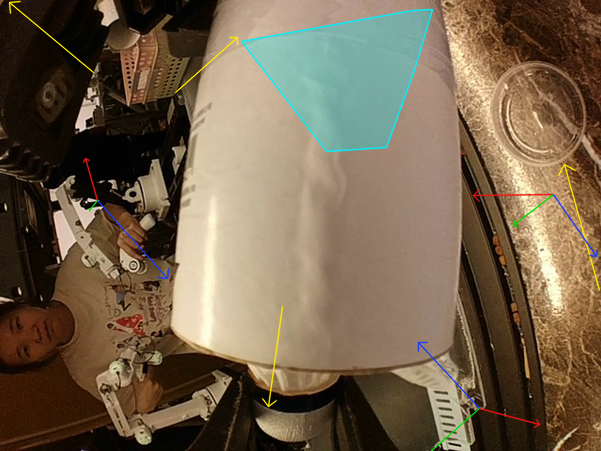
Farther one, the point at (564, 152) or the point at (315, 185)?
the point at (564, 152)

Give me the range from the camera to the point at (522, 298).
19.4 cm

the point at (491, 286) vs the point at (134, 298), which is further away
the point at (134, 298)

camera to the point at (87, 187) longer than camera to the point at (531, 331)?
yes

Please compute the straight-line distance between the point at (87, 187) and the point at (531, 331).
99.9 cm

